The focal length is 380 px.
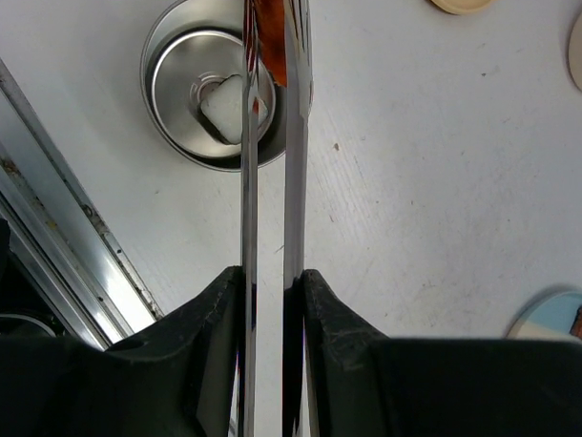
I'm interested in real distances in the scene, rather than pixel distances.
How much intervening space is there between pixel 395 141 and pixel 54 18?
0.980 feet

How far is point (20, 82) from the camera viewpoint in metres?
0.26

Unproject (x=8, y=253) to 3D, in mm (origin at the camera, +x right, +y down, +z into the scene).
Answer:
(-207, 26, 268)

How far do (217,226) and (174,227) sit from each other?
1.41 inches

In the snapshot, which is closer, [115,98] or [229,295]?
[229,295]

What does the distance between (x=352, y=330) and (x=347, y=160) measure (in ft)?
0.96

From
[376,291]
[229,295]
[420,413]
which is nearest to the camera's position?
[420,413]

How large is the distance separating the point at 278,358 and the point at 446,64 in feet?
1.11

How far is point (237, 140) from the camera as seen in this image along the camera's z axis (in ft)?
0.94

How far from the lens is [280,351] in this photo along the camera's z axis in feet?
1.19

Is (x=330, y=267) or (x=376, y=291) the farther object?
(x=376, y=291)

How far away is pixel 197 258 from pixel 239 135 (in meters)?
0.11

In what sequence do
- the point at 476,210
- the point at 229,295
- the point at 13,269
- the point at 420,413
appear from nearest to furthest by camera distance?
the point at 420,413
the point at 229,295
the point at 13,269
the point at 476,210

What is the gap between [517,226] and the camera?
457 millimetres

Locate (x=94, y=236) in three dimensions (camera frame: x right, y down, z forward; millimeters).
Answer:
(-156, 14, 294)

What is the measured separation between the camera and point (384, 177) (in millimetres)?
376

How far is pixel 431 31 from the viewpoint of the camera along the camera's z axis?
14.54 inches

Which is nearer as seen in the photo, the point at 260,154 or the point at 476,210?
the point at 260,154

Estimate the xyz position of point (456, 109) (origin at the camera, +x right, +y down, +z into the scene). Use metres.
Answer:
(0.174, -0.114, 0.395)

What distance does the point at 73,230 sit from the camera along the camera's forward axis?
0.29m

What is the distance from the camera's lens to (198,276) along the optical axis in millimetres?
323

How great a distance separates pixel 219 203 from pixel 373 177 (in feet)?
0.50

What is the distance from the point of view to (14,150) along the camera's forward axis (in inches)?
10.49
